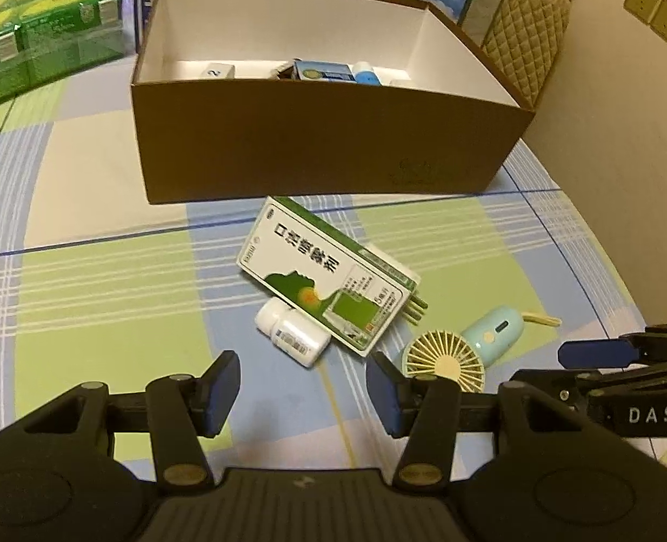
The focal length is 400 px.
range to the point at [277, 283] (centimetres): 27.5
the point at [437, 84] depth from viewpoint (centimetres): 46.8
the point at [293, 499] depth (from camera) (centimetres): 5.6
